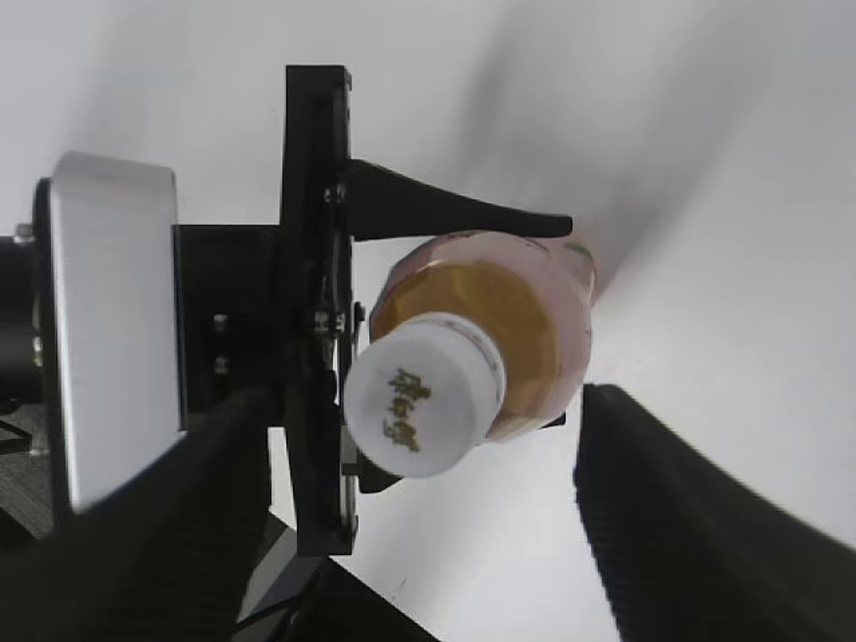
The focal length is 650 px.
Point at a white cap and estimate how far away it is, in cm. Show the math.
Position in the image: (425, 387)
Endpoints: (355, 442), (497, 348)
Size in pixels = √((497 − 355)² + (442 − 348)²) = 170 px
Real size ≈ 3.3 cm
Depth = focal length × real size ÷ size in pixels = 650 × 3.3 ÷ 170 = 12.6 cm
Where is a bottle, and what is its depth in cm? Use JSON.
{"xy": [476, 355], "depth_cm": 12.3}
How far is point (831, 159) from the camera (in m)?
0.29
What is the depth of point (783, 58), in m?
0.30
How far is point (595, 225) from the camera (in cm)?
33.1
